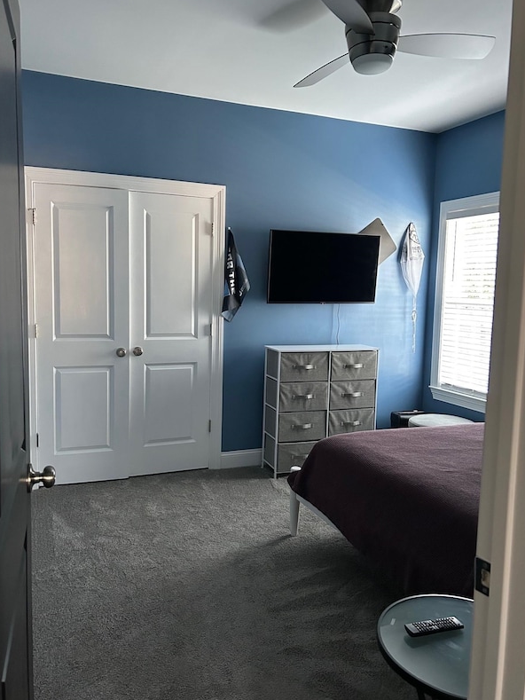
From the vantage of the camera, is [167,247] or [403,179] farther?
[403,179]

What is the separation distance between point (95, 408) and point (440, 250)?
3.09m

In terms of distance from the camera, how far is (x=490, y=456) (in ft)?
3.01

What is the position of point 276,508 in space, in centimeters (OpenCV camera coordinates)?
(9, 102, 374)

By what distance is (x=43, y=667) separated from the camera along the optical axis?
7.14 feet

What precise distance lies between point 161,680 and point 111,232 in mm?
2802

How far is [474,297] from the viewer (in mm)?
4618

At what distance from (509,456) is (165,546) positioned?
2.63 meters

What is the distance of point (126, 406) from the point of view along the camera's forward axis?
4.15 meters

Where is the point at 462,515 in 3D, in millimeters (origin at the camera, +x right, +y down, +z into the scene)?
(739, 613, 2150)

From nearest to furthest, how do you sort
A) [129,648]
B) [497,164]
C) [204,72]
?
[129,648] < [204,72] < [497,164]

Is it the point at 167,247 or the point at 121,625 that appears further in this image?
the point at 167,247

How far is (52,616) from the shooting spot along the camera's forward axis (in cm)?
251

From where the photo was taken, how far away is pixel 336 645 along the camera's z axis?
234cm

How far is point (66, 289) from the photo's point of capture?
3905 millimetres

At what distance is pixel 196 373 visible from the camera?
434 cm

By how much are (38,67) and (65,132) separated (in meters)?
0.40

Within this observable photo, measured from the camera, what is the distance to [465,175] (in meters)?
4.62

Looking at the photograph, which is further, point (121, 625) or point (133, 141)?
point (133, 141)

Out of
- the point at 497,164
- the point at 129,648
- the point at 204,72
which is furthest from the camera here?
the point at 497,164

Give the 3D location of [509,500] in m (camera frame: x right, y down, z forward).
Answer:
(0.37, 0.23, 0.88)

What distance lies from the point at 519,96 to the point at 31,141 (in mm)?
3565

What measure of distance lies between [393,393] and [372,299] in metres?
0.92
